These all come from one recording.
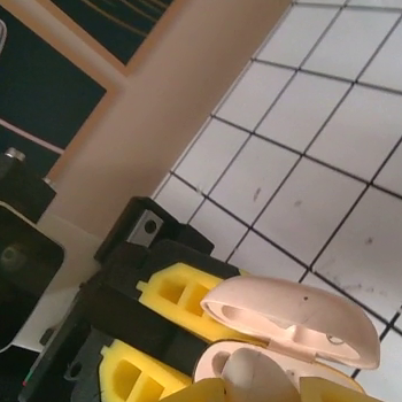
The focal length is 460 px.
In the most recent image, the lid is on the right.
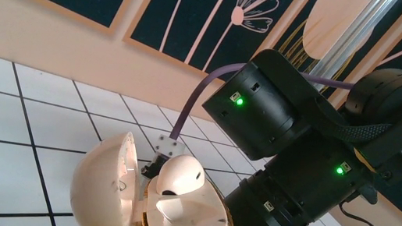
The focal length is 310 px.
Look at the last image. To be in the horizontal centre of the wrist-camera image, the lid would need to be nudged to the right.
